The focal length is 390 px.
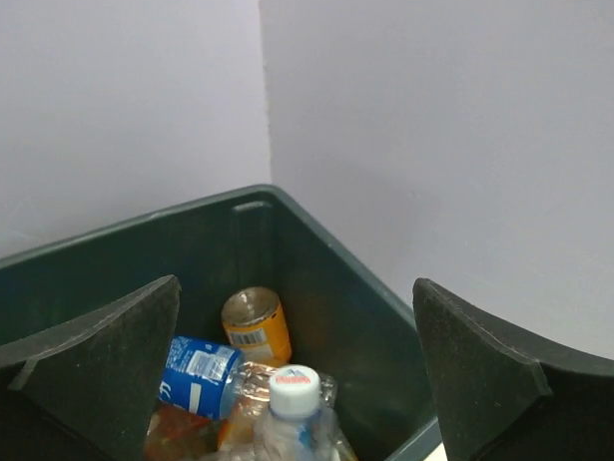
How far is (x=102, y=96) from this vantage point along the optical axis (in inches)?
12.77

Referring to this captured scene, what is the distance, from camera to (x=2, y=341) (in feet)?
1.011

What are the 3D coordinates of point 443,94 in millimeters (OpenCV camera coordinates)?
(124, -123, 351)

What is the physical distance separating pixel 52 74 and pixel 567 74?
38.2 cm

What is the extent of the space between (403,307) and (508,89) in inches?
7.90

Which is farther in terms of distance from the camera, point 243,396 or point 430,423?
point 243,396

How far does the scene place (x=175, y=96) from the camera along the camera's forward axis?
1.245ft

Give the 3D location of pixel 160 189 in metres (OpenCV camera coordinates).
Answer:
(-0.151, -0.042, 0.405)

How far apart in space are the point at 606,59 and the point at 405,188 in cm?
20.2

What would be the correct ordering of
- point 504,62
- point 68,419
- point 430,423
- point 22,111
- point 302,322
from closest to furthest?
point 68,419 → point 430,423 → point 22,111 → point 504,62 → point 302,322

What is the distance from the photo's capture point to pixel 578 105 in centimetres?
29.2

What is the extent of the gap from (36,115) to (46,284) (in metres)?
0.130

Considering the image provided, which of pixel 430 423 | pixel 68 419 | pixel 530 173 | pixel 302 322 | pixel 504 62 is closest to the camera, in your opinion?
pixel 68 419

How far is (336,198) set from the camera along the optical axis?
1.647ft

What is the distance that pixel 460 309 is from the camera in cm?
10.7

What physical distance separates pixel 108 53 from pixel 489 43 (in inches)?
12.01

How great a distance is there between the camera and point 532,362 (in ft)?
0.231

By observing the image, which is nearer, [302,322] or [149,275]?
[149,275]

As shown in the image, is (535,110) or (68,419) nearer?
(68,419)

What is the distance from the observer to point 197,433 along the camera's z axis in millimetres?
361

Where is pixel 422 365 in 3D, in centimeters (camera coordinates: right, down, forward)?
(7.7, 9.0, 25.8)

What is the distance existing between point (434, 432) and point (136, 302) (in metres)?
0.173

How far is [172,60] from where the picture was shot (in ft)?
1.189
